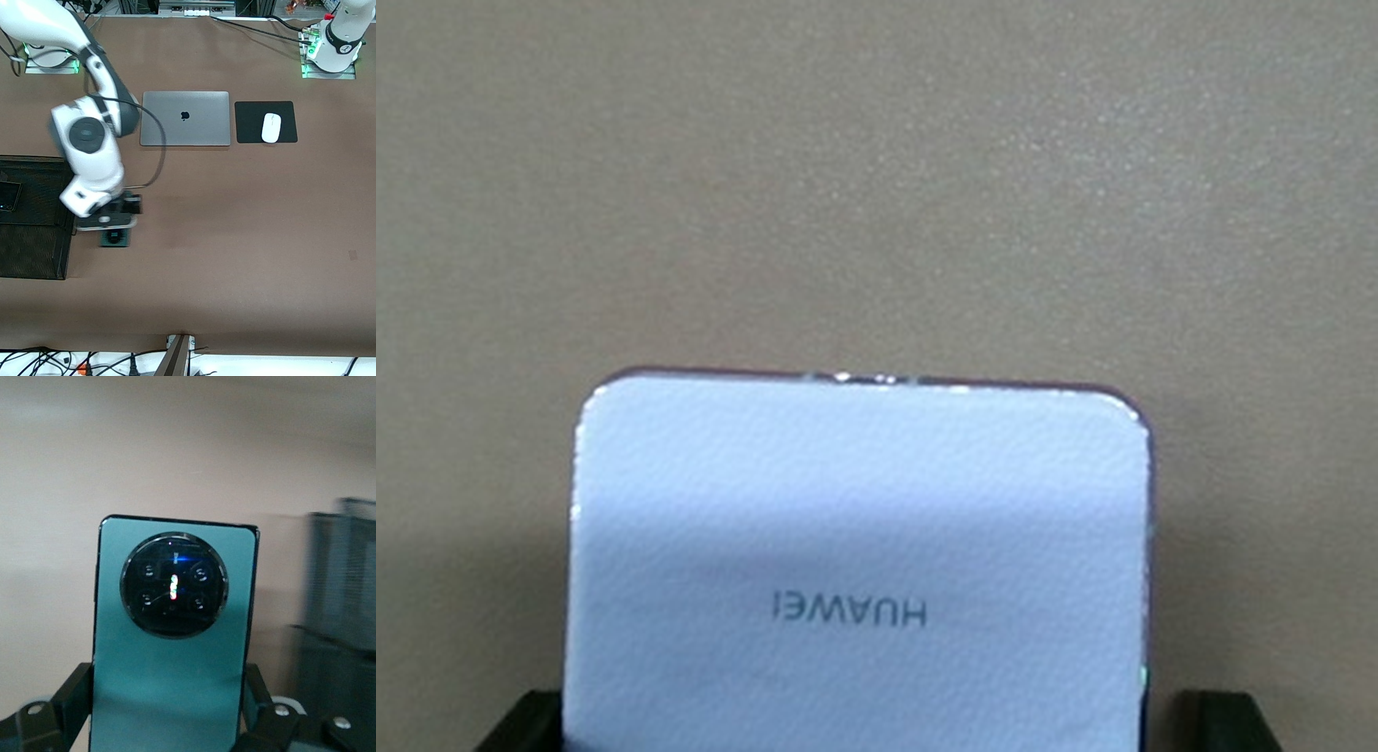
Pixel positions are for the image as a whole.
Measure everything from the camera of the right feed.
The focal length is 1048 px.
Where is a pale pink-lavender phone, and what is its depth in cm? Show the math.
Position in the image: (864, 581)
Endpoints: (566, 662), (1145, 683)
Apparent size = √((1145 − 566)² + (683 − 662)²) = 579 px
Actual size ≈ 7.1 cm
Distance = focal length × actual size ÷ apparent size = 1048 × 7.1 ÷ 579 = 12.9 cm
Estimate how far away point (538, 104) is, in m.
0.146
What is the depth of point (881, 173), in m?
0.146
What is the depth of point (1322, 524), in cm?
14.4
